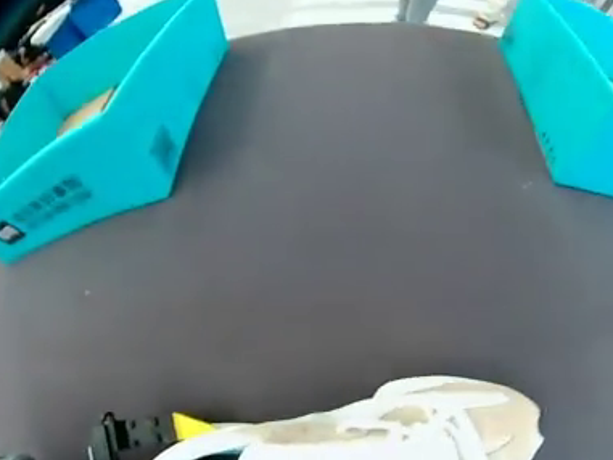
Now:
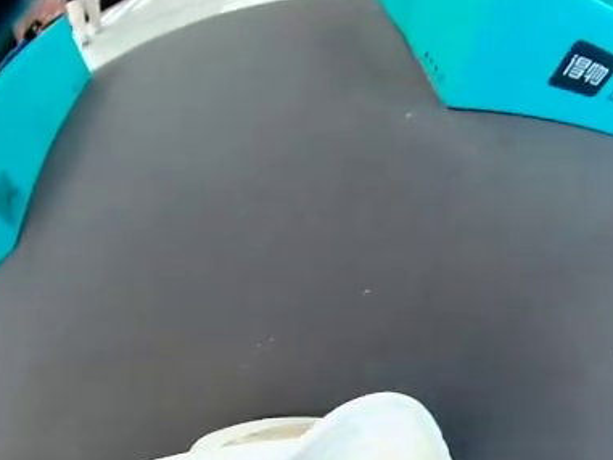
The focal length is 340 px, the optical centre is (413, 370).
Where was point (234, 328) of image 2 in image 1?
[418, 316]
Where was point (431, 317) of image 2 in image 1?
[534, 333]
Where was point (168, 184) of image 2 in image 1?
[358, 193]
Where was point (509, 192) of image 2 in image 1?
[587, 257]
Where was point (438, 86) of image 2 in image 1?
[550, 164]
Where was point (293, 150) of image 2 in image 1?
[457, 197]
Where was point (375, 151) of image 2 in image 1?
[511, 213]
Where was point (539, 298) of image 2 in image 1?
[594, 331]
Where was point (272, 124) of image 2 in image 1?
[440, 169]
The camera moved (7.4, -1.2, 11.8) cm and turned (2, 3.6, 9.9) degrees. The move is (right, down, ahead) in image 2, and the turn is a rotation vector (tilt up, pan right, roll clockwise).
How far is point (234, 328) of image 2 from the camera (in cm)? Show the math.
Same point in image 1: (418, 316)
Lens distortion: too large to triangulate
Depth ≈ 16.1 cm
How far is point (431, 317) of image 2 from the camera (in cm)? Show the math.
Same point in image 1: (534, 333)
Lens distortion: too large to triangulate
Depth ≈ 18.2 cm
